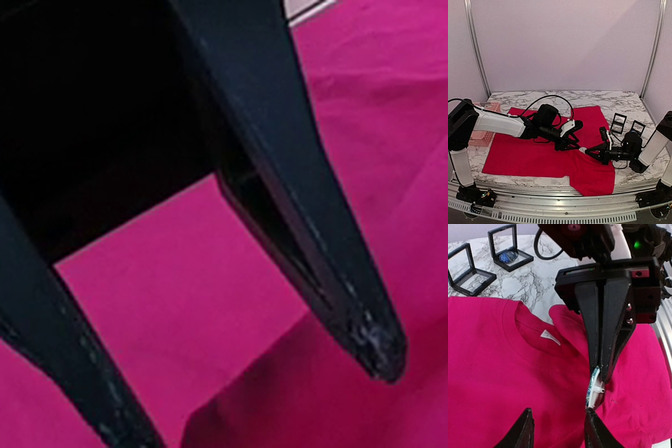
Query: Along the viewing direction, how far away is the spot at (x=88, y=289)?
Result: 372 millimetres
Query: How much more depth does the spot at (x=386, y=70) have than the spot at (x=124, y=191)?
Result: 223 millimetres
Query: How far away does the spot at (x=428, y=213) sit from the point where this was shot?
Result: 237 millimetres
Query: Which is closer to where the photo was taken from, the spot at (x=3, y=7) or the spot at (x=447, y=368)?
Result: the spot at (x=3, y=7)
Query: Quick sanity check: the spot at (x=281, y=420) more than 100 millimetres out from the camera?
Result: yes
